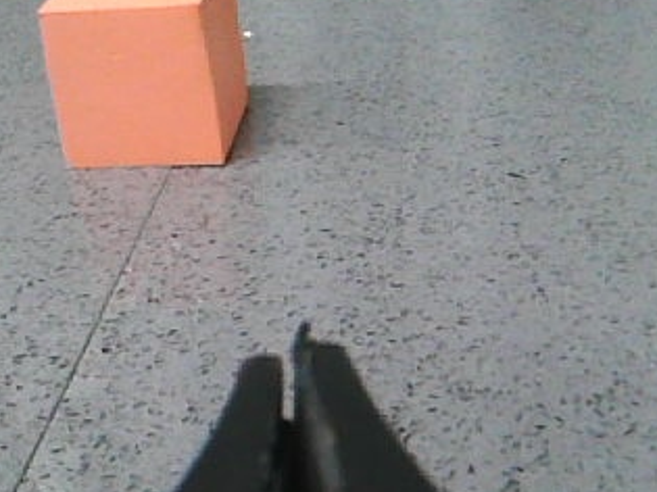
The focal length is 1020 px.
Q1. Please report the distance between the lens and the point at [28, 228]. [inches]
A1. 13

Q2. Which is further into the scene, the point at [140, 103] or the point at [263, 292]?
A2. point at [140, 103]

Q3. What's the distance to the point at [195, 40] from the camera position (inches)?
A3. 14

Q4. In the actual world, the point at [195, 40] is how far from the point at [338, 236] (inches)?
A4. 3

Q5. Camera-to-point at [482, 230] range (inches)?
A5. 13

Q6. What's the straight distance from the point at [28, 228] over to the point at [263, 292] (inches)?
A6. 4

